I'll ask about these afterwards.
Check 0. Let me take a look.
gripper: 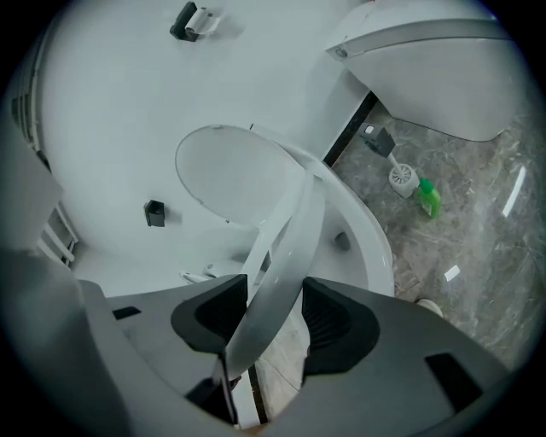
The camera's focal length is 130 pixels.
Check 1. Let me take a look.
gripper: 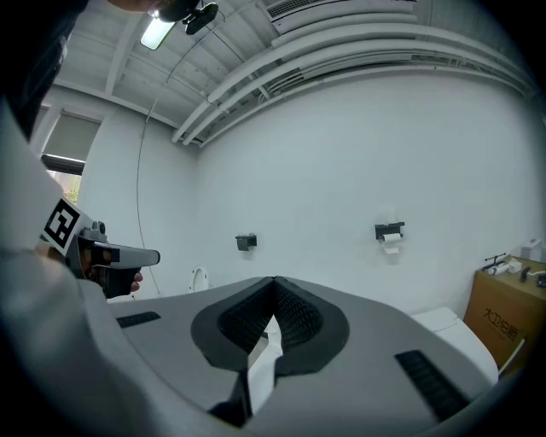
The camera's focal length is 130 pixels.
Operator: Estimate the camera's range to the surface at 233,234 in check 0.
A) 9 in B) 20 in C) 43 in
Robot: C) 43 in
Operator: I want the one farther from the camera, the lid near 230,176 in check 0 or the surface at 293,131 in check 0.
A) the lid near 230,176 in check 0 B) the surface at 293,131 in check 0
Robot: B) the surface at 293,131 in check 0
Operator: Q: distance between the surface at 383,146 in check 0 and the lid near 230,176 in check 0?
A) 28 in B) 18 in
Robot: B) 18 in
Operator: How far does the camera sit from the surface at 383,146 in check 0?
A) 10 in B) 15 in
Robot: A) 10 in
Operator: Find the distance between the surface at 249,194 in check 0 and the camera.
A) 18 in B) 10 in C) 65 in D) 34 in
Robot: A) 18 in
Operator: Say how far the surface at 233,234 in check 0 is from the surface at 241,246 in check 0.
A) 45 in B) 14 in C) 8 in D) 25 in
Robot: C) 8 in
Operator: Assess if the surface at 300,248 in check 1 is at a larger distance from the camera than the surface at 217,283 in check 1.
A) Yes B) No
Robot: B) No
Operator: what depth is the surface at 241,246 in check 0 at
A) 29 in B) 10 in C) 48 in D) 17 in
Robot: C) 48 in
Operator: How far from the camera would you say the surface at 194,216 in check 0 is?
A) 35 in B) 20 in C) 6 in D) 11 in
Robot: A) 35 in
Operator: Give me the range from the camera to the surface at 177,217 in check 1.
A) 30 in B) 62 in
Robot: B) 62 in
